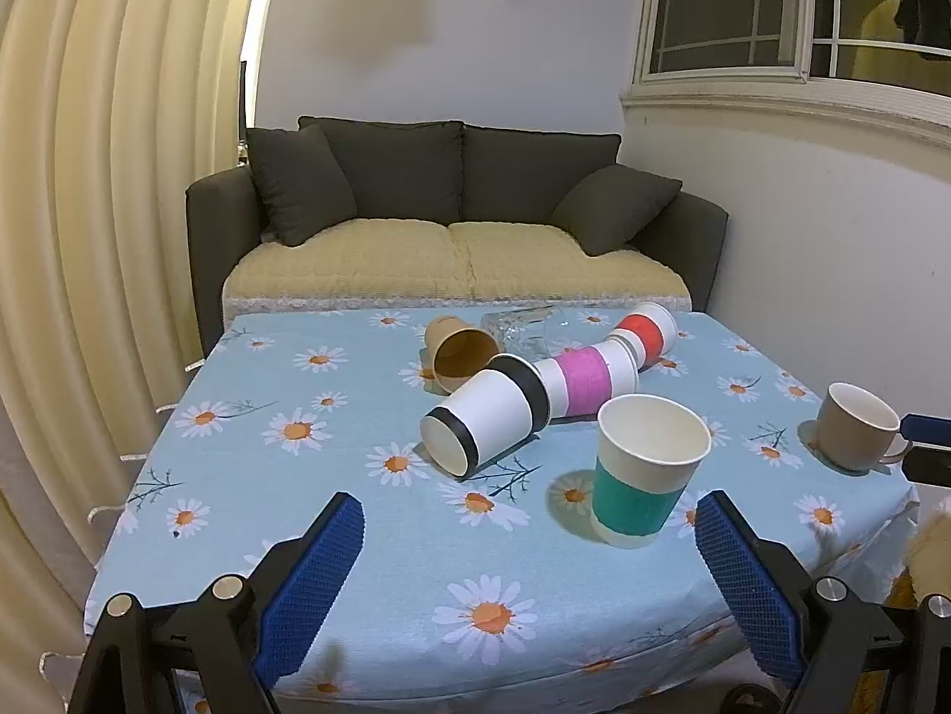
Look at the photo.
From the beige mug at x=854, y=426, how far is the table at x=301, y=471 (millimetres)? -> 517 millimetres
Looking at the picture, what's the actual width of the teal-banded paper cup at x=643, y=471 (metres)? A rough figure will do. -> 0.06 metres
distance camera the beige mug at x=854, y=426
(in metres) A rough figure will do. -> 0.36 metres
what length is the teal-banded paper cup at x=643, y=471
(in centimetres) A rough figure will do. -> 10 centimetres
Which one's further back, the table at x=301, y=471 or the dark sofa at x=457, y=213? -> The dark sofa
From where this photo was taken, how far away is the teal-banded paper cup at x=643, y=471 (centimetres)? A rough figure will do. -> 25 centimetres
